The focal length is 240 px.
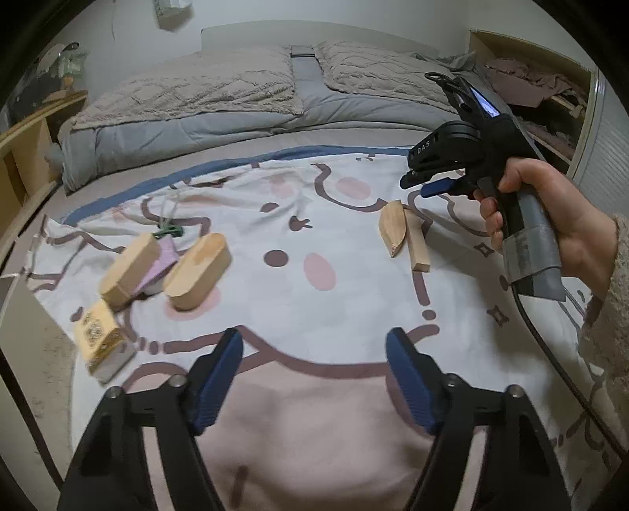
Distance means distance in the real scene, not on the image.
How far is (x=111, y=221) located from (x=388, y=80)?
82.7cm

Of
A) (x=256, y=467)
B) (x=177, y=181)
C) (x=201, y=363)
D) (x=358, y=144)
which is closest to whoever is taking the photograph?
(x=201, y=363)

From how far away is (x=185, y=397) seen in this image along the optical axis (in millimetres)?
63

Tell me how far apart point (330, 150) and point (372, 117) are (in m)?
0.350

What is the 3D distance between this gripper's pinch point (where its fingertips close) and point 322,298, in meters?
0.082

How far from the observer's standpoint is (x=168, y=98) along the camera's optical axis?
0.435 metres

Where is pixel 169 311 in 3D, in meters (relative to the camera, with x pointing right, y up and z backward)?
(-0.137, -0.040, -0.201)

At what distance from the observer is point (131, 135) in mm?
417

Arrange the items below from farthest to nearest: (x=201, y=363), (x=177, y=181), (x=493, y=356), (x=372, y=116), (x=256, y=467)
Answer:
(x=372, y=116) > (x=177, y=181) > (x=493, y=356) > (x=256, y=467) > (x=201, y=363)

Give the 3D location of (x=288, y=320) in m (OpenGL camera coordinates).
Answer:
(-0.020, -0.042, -0.196)

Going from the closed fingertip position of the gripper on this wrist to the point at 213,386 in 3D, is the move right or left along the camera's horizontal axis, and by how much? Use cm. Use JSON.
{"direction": "left", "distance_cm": 3.5}

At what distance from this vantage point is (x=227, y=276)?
23.0 centimetres

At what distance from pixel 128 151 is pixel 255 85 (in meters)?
0.378

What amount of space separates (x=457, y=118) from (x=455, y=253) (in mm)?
741

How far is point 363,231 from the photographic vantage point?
10.75 inches

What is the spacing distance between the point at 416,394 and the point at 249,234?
23.6 cm

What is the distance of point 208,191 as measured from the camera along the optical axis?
0.300 meters

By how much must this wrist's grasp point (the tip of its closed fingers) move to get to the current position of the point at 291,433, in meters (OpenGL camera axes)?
(-0.014, -0.074, -0.004)

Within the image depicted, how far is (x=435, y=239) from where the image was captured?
10.59 inches

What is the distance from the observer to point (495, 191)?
14.3 cm

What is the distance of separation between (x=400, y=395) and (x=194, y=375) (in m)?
0.142

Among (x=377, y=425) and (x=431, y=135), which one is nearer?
(x=377, y=425)

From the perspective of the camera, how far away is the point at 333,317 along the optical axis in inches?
7.81

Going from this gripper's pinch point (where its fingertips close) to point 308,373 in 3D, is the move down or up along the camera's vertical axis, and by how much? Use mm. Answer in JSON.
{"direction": "down", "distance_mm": 40}

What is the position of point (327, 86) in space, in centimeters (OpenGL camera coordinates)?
(4.5, 55.9, -58.1)

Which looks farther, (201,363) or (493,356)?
(493,356)

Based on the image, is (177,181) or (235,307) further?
(177,181)
